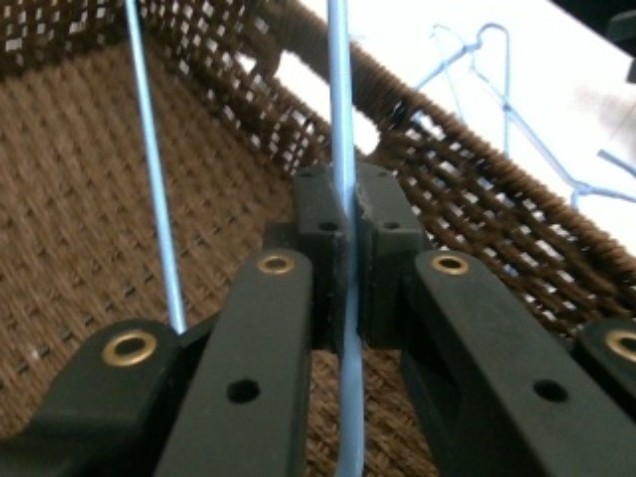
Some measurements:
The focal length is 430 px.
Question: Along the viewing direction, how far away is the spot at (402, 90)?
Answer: 20.6 cm

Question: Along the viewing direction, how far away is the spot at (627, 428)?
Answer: 4.9 cm

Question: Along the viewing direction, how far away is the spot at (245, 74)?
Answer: 26.4 cm

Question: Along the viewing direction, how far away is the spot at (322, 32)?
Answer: 21.6 cm

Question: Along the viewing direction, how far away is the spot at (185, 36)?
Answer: 28.6 cm

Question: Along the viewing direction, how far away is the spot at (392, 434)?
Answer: 22.5 cm

